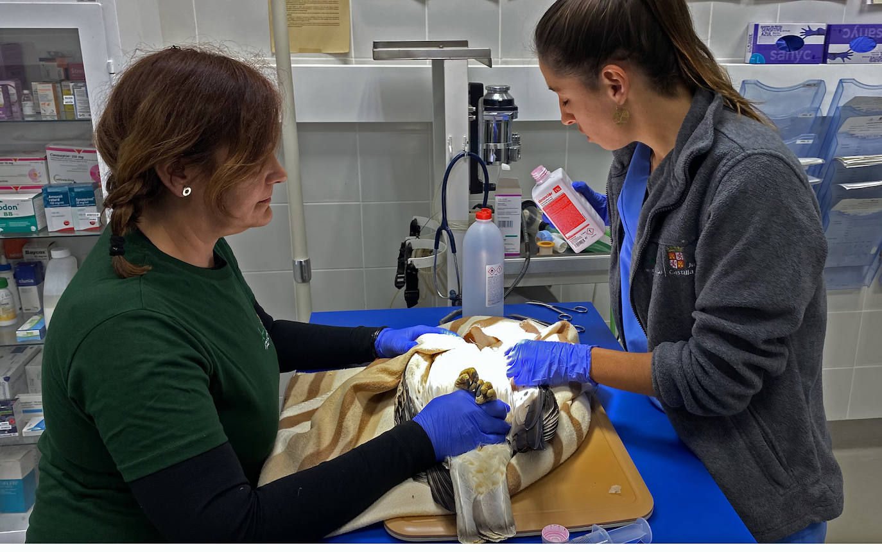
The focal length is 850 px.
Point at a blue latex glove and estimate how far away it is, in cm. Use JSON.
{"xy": [462, 423], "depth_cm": 128.1}
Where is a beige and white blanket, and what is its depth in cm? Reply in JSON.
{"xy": [370, 414], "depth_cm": 142.6}
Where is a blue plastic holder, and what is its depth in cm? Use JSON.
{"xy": [792, 112], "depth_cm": 234.0}
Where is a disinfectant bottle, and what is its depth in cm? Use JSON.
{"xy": [483, 268], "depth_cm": 176.0}
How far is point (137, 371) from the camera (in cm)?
109.2
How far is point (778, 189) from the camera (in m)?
1.200
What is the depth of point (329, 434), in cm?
137.1
